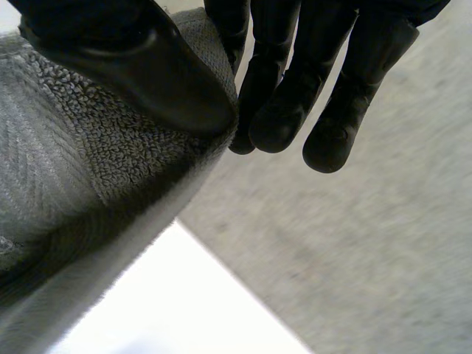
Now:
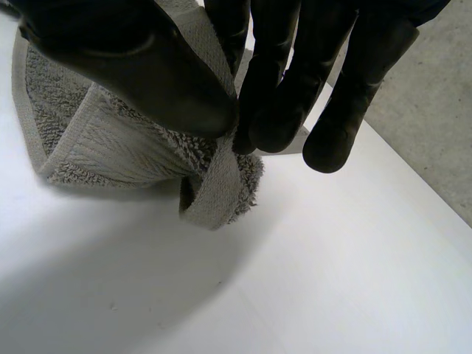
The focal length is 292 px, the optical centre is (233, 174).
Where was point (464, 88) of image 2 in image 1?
[278, 232]
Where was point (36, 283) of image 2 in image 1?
out of view
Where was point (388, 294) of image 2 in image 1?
out of view
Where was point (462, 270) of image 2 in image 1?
out of view
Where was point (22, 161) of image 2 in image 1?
out of view
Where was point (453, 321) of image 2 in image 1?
out of view
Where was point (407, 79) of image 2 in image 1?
[240, 224]
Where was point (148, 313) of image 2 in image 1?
out of view
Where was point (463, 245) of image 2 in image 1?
out of view
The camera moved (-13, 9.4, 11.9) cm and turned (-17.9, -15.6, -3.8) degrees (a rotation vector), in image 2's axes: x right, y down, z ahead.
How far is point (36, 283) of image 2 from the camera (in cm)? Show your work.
Same point in image 1: out of view, so can't triangulate
Depth ≈ 12.8 cm
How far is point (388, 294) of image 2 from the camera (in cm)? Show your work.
Same point in image 1: out of view, so can't triangulate
Depth ≈ 26.2 cm
